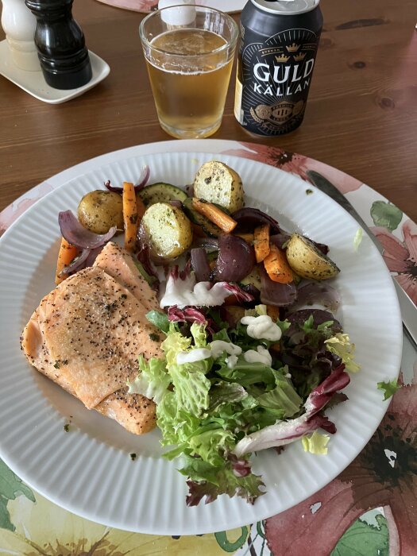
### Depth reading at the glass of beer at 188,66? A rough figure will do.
508 mm.

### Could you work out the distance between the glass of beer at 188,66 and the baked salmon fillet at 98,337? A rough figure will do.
221 mm.

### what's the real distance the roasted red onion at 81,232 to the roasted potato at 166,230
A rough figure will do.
62 mm.

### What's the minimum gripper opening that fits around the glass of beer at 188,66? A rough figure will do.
66 mm.

